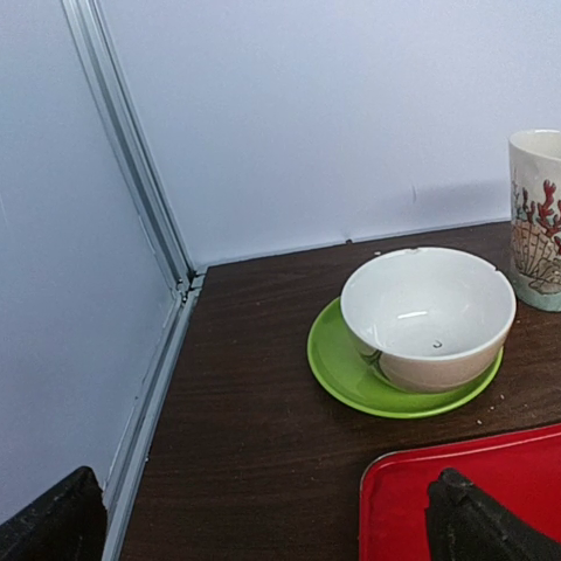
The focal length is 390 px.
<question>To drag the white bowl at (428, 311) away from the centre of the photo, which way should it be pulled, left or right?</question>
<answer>Right.</answer>
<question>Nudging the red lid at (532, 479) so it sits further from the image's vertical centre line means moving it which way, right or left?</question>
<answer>Right.</answer>
